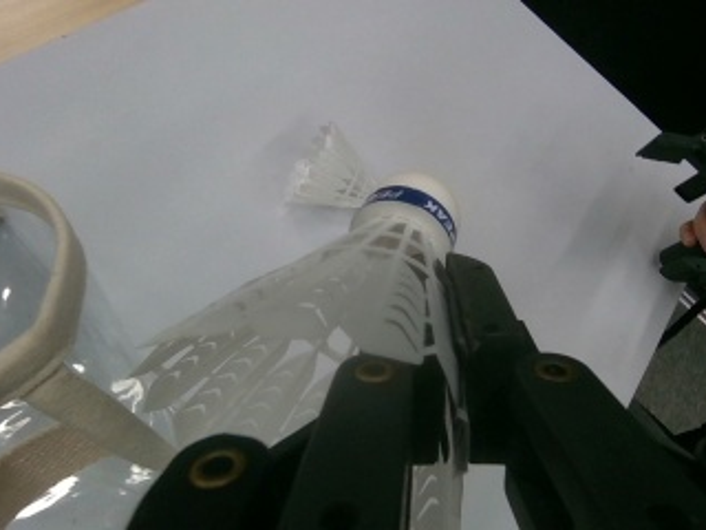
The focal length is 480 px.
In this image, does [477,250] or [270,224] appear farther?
[477,250]

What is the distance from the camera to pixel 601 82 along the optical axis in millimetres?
499

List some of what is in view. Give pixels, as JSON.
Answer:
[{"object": "shuttlecock", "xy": [365, 279]}]

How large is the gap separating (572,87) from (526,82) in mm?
58

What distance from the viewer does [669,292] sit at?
0.42 m

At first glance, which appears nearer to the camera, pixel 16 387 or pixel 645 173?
pixel 16 387

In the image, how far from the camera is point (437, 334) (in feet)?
0.29

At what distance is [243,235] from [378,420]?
0.954ft

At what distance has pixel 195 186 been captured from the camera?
342 millimetres

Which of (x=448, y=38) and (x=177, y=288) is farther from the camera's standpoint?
(x=448, y=38)

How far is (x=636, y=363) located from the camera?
1.268 feet

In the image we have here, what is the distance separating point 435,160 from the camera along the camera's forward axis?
405 mm

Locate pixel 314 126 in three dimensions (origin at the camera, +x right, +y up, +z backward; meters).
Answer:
(-0.030, 0.110, -0.385)

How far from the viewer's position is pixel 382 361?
0.08 meters

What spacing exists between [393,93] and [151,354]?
28.5cm

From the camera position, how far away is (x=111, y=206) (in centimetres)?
32.3

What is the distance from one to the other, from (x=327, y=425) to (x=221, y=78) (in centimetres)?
36.9

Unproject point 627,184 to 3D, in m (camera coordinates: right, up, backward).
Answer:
(0.274, 0.081, -0.456)
